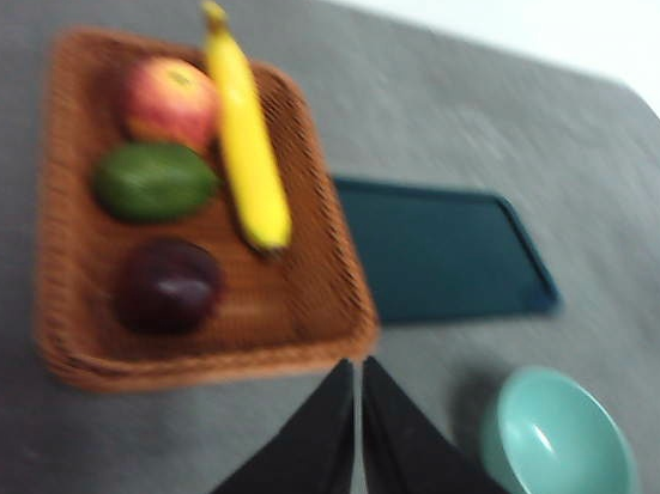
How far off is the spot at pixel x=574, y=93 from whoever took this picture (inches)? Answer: roughly 37.2in
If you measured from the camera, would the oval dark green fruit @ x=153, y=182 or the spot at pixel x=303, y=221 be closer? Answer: the oval dark green fruit @ x=153, y=182
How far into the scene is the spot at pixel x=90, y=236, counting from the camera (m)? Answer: roughly 0.356m
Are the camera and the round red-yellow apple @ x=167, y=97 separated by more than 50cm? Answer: no
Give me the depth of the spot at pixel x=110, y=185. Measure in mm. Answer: roughly 360mm
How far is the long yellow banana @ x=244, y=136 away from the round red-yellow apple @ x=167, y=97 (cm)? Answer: roughly 6.4cm
